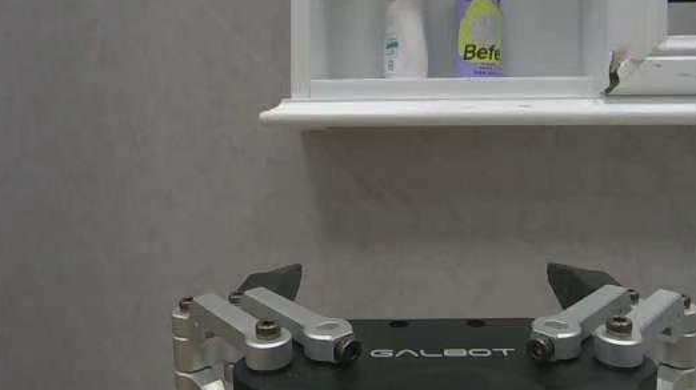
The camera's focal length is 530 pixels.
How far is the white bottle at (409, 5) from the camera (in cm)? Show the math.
Physical size ≈ 3.5 cm
Opposite edges: (386, 5), (422, 5)
Size in the image = 422 - 386 = 36 px
Distance from the camera = focal length × physical size / size in the image = 530 × 3.5 / 36 = 51.5 cm
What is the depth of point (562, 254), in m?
0.554
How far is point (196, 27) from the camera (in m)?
0.596
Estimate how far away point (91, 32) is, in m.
0.607
